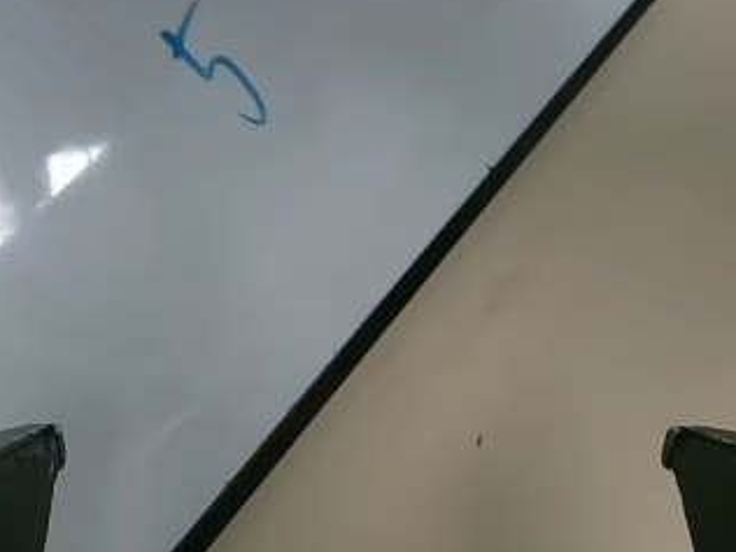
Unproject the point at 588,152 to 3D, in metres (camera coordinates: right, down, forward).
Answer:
(0.053, -0.029, 0.232)

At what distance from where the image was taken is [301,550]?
0.16 m

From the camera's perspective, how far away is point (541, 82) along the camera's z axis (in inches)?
9.27

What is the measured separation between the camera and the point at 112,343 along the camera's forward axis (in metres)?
0.16

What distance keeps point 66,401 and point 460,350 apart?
0.08 metres

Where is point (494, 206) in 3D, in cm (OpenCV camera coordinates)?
(2.9, -1.5, 21.5)

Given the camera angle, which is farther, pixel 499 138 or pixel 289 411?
pixel 499 138

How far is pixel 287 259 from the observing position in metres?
0.18

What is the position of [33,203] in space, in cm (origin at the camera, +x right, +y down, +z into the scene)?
(-5.7, -1.2, 15.5)

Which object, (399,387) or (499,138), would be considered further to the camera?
(499,138)

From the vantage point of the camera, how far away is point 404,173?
203 millimetres

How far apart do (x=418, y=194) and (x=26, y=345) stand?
92mm

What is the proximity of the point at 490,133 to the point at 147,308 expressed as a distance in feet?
0.32

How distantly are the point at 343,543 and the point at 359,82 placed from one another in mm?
98

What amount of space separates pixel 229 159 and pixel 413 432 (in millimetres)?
64

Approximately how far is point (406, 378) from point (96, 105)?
3.08 inches

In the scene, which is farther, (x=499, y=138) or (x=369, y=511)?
(x=499, y=138)

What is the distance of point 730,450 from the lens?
0.09 metres

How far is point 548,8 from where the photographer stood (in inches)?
9.62

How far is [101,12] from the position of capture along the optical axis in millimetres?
173

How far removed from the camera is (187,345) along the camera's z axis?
16.4 centimetres
